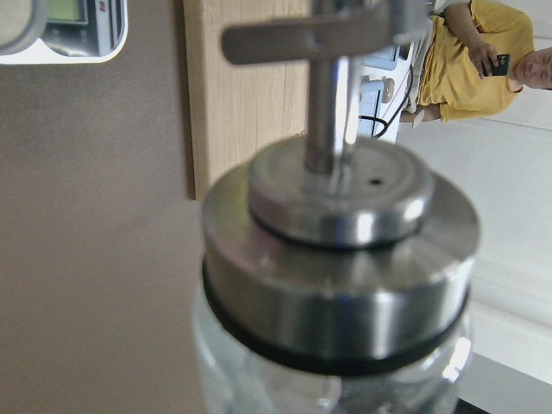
Checking: how far is the person from my camera right now? Tell me briefly. Write 'missing' for anything that's not in the picture. 1585 millimetres, roughly.
So how far away from us is the spot at pixel (x=136, y=39) in this picture? Tell me briefly. Somewhere near 243 millimetres.
